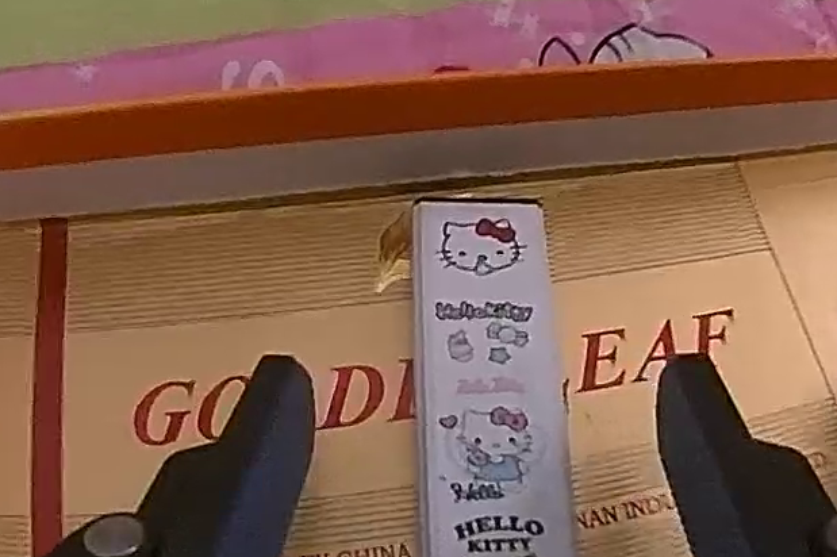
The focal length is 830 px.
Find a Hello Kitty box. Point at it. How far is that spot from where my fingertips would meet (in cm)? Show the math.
Where the fingertips would meet: pixel (488, 376), depth ≈ 13.1 cm
Hello Kitty box: pixel (496, 410), depth ≈ 13.1 cm
Forward = object depth - fingertip depth = 13.1 - 13.1 = 0.0 cm
Right of the fingertips ≈ 0.1 cm
Down from the fingertips ≈ 0.6 cm
Straight-line distance = √(forward² + right² + down²) = √(0.0² + 0.1² + 0.6²) = 0.6 cm
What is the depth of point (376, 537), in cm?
12.8
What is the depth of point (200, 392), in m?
0.14
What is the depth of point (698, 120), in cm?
16.9
